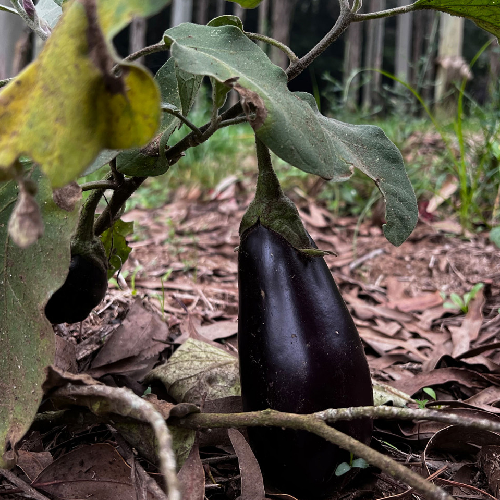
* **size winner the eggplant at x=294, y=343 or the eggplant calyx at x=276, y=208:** the eggplant
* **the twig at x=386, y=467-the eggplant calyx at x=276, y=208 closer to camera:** the twig
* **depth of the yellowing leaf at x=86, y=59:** 12.0 in
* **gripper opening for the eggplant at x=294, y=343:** 2.6 in
